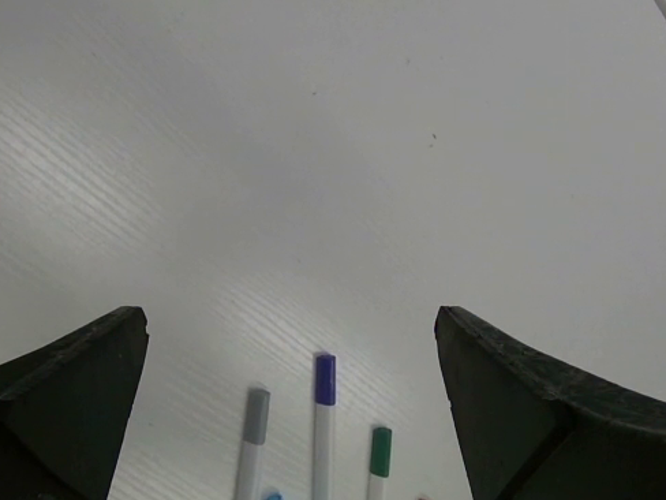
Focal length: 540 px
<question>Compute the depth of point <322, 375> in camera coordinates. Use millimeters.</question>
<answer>The depth is 335 mm.</answer>
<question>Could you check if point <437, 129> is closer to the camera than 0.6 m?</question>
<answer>Yes.</answer>
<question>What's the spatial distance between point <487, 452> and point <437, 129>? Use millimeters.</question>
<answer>Around 299 mm.</answer>
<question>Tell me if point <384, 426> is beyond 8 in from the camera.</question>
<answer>Yes.</answer>
